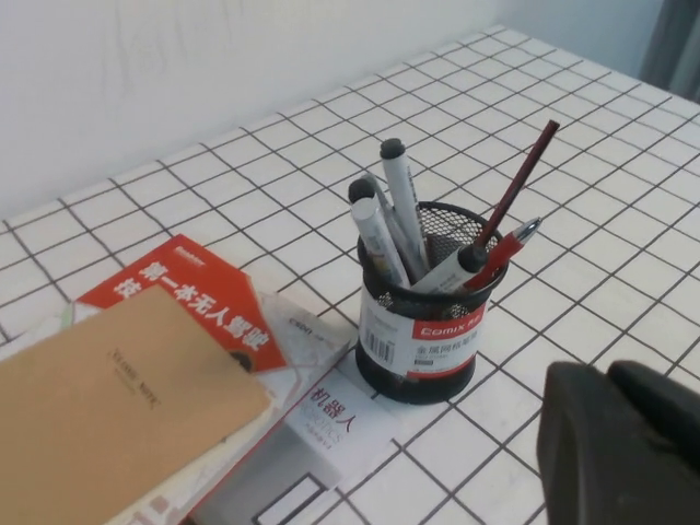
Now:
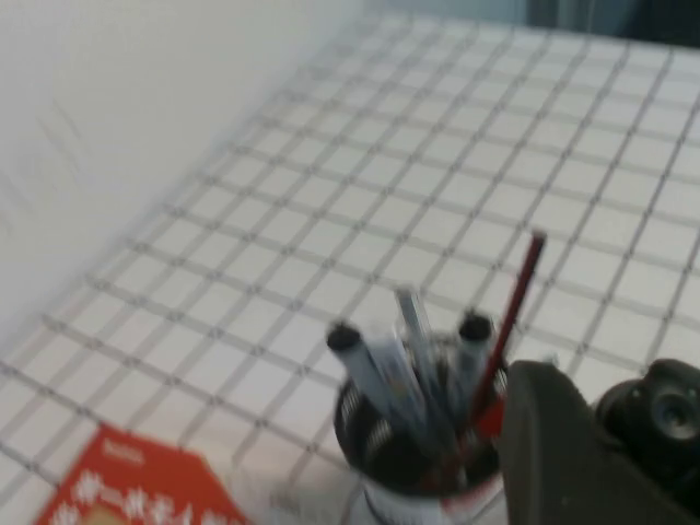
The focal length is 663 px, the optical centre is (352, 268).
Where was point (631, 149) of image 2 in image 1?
[686, 169]
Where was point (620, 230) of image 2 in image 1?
[652, 217]
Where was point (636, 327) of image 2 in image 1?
[636, 280]
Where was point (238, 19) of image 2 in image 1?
out of view
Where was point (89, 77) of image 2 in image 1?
out of view
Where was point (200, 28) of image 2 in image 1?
out of view
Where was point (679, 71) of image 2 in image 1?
out of view
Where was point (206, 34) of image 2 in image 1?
out of view
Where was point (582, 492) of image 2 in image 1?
on the gripper
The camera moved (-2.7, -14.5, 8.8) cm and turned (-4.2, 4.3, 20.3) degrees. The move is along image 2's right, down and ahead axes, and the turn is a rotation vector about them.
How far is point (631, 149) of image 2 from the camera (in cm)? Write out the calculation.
Same point in image 1: (686, 169)
Lens distortion: small
Corrected for the turn = (686, 169) rotated by (4.2, -4.3, -20.3) degrees = (570, 23)
Shift in y = 23 - 149 = -126 px
Pixels from centre = 23 - 268 = -245 px
Depth = (focal length * move down - pixels from centre * move ahead) / shift = (663 * (-14.5) - (-245) * 8.8) / (-126) = (-9613.5 - (-2156)) / (-126) = -7457.5 / (-126) = 59.2 cm
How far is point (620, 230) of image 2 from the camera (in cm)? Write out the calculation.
Same point in image 1: (652, 217)
Lens distortion: small
Corrected for the turn = (652, 217) rotated by (4.2, -4.3, -20.3) degrees = (555, 80)
Shift in y = 80 - 230 = -150 px
Pixels from centre = 80 - 268 = -188 px
Depth = (focal length * move down - pixels from centre * move ahead) / shift = (663 * (-14.5) - (-188) * 8.8) / (-150) = (-9613.5 - (-1654.4)) / (-150) = -7959.1 / (-150) = 53.1 cm
